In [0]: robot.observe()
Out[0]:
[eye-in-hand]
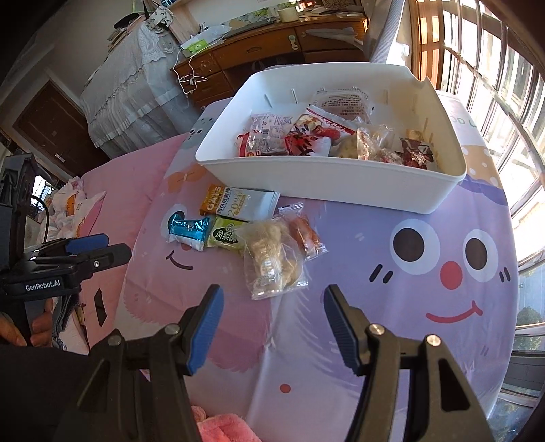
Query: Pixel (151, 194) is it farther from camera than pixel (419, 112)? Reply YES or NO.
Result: YES.
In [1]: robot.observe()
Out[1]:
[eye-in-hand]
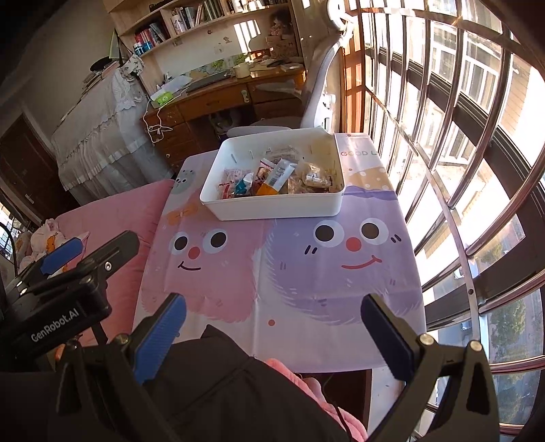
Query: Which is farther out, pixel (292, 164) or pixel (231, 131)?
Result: Pixel (231, 131).
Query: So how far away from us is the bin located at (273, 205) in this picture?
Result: About 17.2 in.
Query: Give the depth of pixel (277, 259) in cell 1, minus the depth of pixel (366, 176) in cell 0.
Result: 10.0 in.
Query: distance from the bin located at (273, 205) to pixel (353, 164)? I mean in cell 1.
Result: About 10.9 in.
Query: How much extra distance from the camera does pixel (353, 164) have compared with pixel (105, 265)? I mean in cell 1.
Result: About 17.2 in.
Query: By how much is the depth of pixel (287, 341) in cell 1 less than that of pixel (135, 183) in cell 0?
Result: 15.1 in.
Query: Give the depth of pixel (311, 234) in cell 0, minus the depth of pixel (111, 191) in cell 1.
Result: -51.4 in.
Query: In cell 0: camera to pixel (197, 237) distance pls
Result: About 11.5 in.
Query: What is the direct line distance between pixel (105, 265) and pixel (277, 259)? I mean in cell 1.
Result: About 14.1 in.
